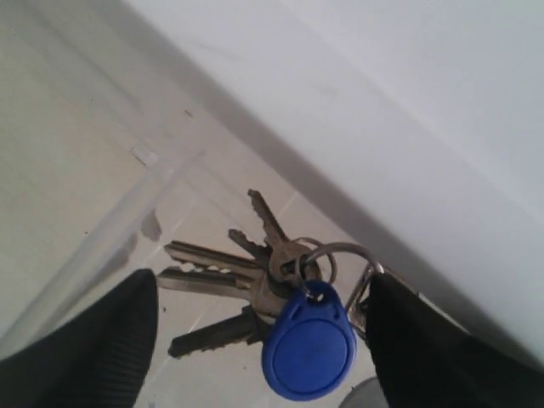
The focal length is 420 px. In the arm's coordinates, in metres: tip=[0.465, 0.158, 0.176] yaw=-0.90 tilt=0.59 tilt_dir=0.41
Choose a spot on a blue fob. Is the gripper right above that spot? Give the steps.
Blue fob: at (310, 344)
Spot straight below the gripper: (263, 295)
Gap right in the picture ~ 0.012 m
Gap up in the picture ~ -0.014 m
Picture right, in the arm's axes = (cos(yaw), sin(yaw)) = (cos(-0.90), sin(-0.90)) = (0.622, -0.783)
Picture up, in the arm's axes = (-sin(yaw), cos(yaw)) = (0.783, 0.622)
Move = gap right * picture right + gap up * picture up = 0.012 * (0.622, -0.783) + (-0.014) * (0.783, 0.622) = (-0.003, -0.018) m
Target = tip + move = (0.465, 0.158) + (-0.003, -0.018) = (0.462, 0.140) m
Distance to move = sqrt((-0.003)**2 + (-0.018)**2) = 0.018 m
Lined up (within 0.02 m)? 0.018 < 0.02, so yes
